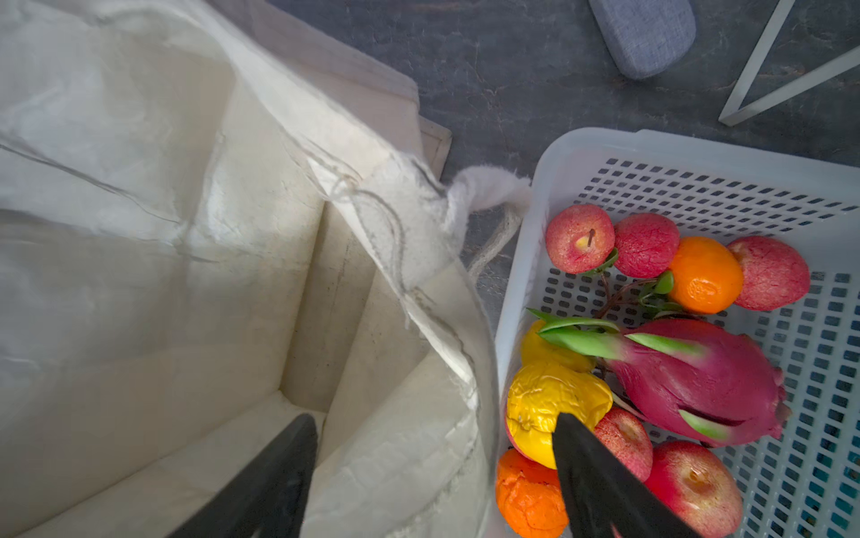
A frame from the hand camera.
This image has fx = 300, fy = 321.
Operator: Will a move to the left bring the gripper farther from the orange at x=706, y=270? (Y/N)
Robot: Y
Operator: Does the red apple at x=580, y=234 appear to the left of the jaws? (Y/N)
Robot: N
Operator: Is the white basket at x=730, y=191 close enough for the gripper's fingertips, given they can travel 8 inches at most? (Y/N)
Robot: N
